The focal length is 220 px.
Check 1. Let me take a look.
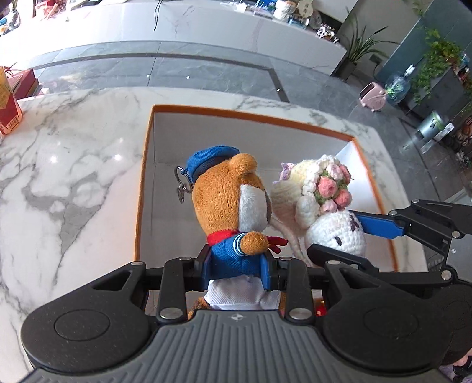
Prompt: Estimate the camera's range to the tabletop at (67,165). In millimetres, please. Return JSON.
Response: {"value_mm": 266}

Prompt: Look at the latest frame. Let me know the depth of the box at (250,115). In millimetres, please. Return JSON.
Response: {"value_mm": 257}

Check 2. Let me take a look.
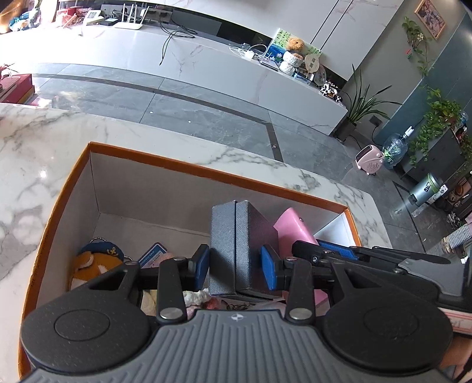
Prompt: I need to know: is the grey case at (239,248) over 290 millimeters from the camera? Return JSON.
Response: {"value": false}

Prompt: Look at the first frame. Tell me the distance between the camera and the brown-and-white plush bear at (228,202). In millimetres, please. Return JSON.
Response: {"value_mm": 117}

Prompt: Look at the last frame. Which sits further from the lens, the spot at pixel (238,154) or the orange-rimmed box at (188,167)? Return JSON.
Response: {"value": "spot at pixel (238,154)"}

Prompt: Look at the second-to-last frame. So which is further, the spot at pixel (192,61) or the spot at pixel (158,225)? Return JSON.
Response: {"value": "spot at pixel (192,61)"}

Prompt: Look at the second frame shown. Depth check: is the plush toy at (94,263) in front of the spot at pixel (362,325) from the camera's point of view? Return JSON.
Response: {"value": false}

